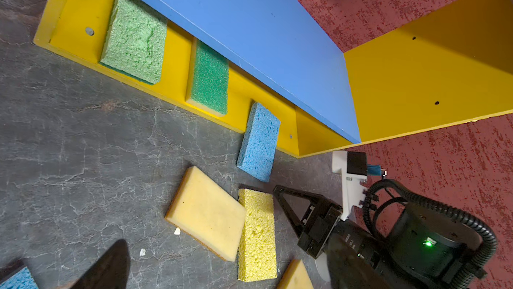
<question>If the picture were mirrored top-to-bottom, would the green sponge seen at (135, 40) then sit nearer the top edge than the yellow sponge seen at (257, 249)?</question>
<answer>No</answer>
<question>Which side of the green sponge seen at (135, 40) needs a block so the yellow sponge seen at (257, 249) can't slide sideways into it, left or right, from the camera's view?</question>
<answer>Right</answer>
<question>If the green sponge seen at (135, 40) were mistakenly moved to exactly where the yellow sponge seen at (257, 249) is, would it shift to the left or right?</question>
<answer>Right</answer>
